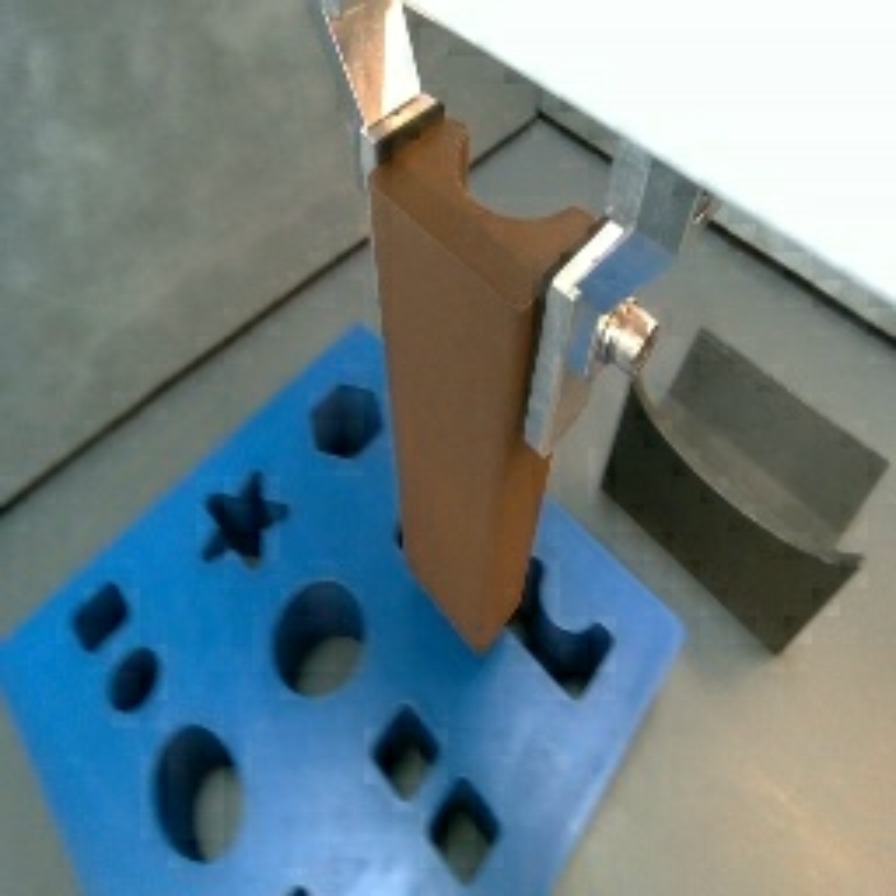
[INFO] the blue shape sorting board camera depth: 239 millimetres
